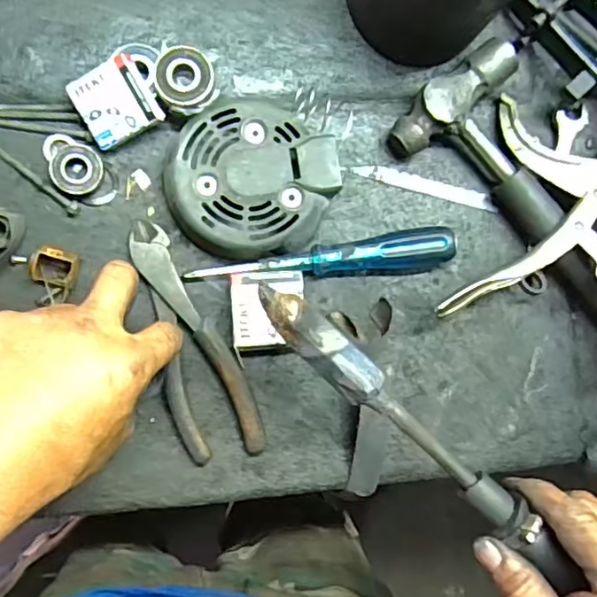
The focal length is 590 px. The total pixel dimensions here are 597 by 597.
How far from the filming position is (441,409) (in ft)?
1.44

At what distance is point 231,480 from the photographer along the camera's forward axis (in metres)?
0.42

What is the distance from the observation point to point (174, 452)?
414mm

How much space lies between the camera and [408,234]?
43.1 centimetres

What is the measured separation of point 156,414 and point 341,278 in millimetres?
167

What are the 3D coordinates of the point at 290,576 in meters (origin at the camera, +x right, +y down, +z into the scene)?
(-0.007, 0.240, 0.508)

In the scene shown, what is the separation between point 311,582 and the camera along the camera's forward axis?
49.7cm

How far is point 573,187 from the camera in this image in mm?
432

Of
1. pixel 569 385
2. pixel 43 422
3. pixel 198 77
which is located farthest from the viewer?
pixel 569 385

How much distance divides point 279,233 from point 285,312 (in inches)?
3.92

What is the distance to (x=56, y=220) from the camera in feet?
1.35

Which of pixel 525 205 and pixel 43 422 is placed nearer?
pixel 43 422

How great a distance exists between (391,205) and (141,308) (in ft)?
0.66

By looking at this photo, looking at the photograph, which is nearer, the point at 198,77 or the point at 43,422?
the point at 43,422

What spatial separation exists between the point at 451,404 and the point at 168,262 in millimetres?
233

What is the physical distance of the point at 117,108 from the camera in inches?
15.49

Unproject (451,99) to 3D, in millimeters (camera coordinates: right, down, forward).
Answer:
(111, -144, 427)

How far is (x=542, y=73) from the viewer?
477 mm

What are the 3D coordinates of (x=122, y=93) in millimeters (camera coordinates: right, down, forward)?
(-117, -136, 391)

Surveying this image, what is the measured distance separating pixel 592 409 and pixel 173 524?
636 millimetres

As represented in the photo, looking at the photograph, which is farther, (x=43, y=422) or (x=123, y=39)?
(x=123, y=39)

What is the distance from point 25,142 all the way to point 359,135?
24.0 centimetres

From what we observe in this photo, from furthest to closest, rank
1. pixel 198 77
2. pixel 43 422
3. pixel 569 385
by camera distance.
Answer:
pixel 569 385
pixel 198 77
pixel 43 422
